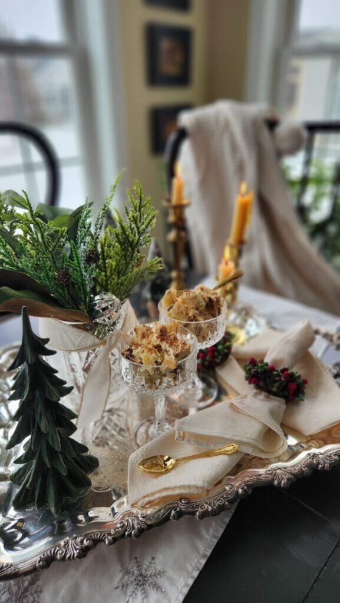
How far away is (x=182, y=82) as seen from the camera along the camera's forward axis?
2.02m

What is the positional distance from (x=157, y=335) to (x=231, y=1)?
2.09 m

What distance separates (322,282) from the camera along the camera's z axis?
1.37 meters

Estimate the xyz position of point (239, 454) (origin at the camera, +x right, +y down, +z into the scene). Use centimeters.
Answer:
(9, 20, 49)

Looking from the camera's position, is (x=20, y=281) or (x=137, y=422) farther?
(x=137, y=422)

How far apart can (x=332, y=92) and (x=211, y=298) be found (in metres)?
1.91

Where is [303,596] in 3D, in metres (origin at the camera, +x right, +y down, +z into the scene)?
(0.14, 0.31, 0.40)

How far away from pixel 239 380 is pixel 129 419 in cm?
19

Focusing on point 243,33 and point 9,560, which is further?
point 243,33

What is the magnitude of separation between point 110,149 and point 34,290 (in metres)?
1.56

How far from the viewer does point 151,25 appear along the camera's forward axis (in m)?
1.76

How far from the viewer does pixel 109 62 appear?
1.68 meters

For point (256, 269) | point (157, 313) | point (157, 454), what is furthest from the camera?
point (256, 269)

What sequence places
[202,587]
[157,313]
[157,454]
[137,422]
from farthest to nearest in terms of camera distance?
[157,313] > [137,422] > [157,454] > [202,587]

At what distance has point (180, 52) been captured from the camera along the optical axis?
1936mm

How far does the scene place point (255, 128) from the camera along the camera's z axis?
1290 mm

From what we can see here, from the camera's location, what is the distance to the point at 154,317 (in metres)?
0.85

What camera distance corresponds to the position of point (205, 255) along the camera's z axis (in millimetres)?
1424

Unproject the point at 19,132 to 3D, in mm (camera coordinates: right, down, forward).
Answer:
(-511, -574, 1319)

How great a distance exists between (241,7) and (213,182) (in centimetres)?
115

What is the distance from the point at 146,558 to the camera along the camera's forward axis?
439 millimetres

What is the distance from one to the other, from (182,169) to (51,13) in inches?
37.2

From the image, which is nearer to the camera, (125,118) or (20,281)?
(20,281)
